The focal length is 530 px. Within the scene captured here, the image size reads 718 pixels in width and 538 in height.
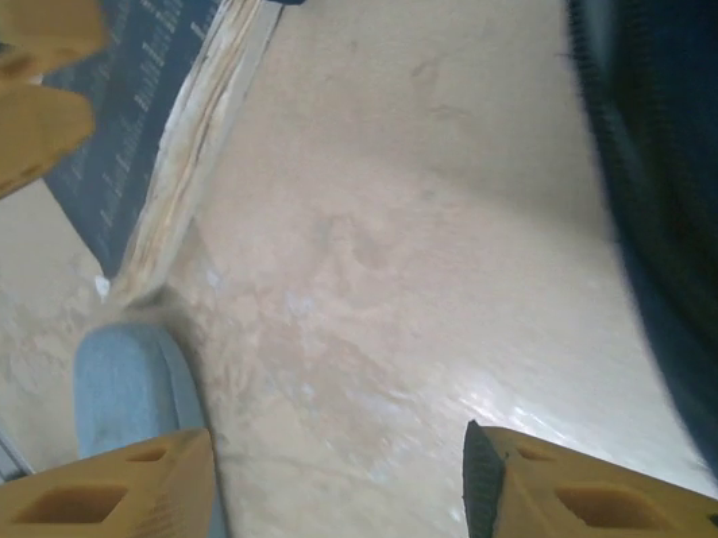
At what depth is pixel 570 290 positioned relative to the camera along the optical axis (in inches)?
5.37

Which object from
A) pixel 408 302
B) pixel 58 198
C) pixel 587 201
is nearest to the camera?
pixel 587 201

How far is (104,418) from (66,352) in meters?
0.11

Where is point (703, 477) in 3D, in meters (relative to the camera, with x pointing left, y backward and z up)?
(-0.079, -0.125, -0.048)

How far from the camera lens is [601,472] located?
7.5 centimetres

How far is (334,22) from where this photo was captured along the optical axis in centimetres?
16.7

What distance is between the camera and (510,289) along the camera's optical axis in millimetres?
145

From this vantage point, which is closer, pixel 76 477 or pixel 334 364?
pixel 76 477

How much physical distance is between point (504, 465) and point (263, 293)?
0.14 meters

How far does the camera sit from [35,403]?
13.81 inches

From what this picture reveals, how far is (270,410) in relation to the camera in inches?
8.26

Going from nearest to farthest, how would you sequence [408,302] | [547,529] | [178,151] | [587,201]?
1. [547,529]
2. [587,201]
3. [408,302]
4. [178,151]

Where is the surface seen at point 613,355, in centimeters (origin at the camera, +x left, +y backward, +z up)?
(-6.2, -13.2, -2.1)

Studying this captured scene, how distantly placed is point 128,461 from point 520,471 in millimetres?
56

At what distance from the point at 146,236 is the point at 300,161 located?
0.09 metres

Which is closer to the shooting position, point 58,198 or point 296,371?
point 296,371

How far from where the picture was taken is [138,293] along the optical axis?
0.24m

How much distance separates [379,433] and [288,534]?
72 millimetres

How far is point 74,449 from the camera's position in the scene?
32.4 centimetres

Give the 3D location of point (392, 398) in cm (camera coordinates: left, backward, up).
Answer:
(-1.1, -17.4, -4.2)

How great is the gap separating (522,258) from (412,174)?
4.1cm

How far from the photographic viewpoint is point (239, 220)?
0.675ft
